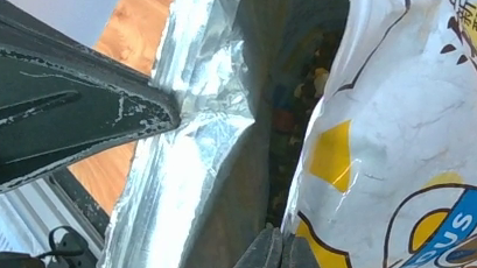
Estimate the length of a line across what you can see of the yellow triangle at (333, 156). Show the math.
Real size ≈ 1.1 cm
Edge pixels: (310, 156), (349, 156)
Apparent size = 349 - 310 = 39 px
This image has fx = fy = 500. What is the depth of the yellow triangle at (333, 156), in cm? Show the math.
Distance from the camera = focal length × real size / apparent size = 500 × 1.1 / 39 = 14.1 cm
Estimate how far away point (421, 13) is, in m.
0.150
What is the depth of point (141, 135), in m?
0.190
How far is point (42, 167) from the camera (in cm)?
18.7
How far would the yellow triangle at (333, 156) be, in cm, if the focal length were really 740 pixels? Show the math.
Distance from the camera = focal length × real size / apparent size = 740 × 1.1 / 39 = 20.9 cm
